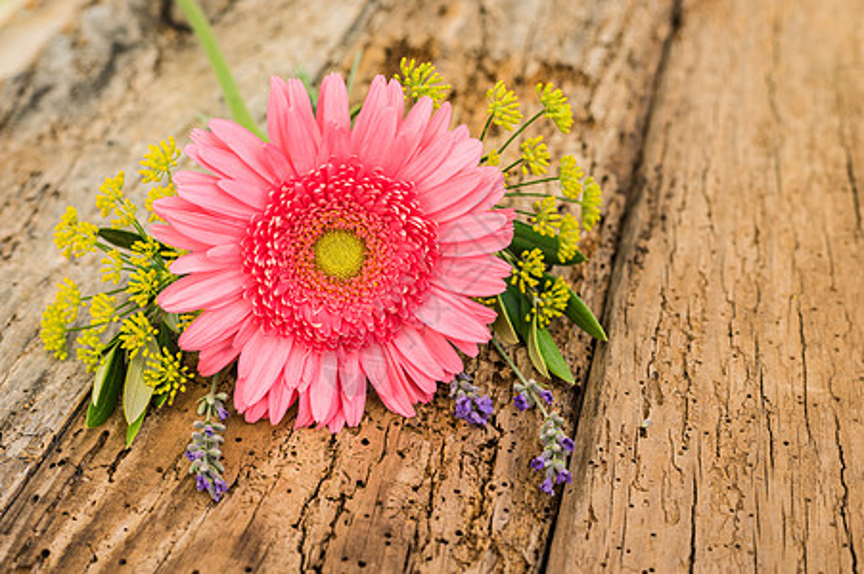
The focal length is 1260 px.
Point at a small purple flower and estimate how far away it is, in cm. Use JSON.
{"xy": [209, 444], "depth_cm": 36.2}
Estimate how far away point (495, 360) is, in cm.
39.7
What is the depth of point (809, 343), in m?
0.407
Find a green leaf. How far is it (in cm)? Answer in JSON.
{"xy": [106, 389], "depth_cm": 36.5}
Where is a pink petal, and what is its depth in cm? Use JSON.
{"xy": [202, 291], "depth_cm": 35.0}
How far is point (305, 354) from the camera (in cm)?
36.1
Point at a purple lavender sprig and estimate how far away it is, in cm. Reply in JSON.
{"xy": [548, 429], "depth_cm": 36.1}
